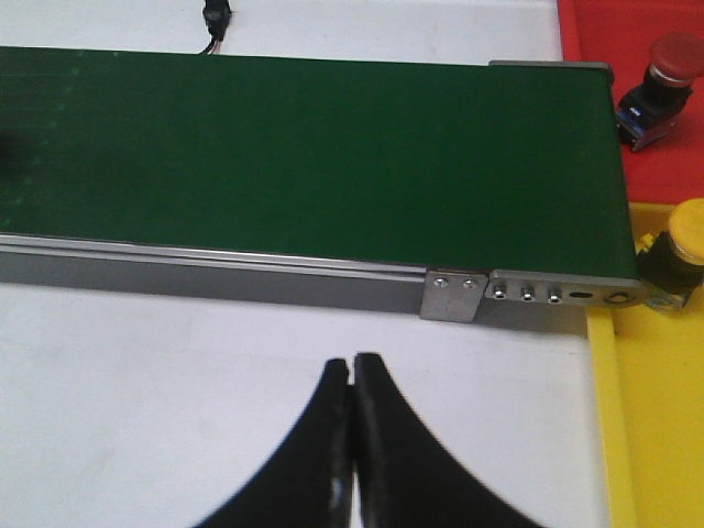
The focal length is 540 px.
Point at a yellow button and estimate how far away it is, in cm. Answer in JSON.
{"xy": [688, 215], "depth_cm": 29.0}
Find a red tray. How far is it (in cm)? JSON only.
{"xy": [614, 32], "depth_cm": 46.4}
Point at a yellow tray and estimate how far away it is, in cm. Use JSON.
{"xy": [646, 351], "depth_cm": 33.3}
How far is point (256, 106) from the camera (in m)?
0.350
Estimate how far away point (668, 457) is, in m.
0.305
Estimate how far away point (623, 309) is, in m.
0.346
